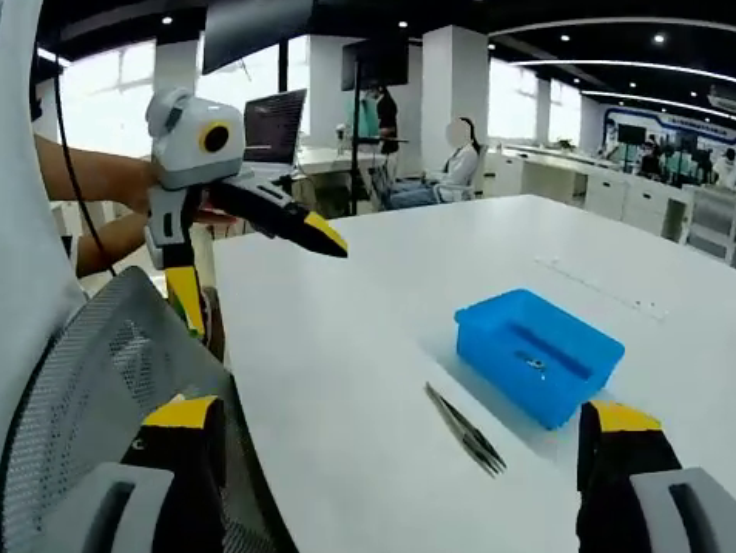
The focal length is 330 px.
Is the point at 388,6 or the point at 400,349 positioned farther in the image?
the point at 388,6

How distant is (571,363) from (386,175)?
2.34m

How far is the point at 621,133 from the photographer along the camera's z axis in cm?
333.8

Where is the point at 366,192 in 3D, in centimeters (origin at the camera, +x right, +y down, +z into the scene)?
(-1.9, -65.6, 249.2)

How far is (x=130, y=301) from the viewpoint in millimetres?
230

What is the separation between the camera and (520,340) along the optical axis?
1.228 ft

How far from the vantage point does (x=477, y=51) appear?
348.8cm

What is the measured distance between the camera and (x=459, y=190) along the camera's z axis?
2247 millimetres

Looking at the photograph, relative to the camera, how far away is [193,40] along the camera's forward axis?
2.99 metres

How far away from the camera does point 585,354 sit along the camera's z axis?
30.8cm

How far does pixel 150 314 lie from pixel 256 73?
4199 mm

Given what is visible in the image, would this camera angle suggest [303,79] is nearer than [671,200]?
No

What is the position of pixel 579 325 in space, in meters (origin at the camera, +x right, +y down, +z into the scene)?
(0.242, 0.060, 0.317)

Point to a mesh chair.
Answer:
(81, 376)

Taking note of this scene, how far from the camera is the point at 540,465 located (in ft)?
0.70

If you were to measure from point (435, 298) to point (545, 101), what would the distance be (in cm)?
602.7

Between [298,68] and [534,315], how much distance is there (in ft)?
14.63

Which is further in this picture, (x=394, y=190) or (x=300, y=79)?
(x=300, y=79)
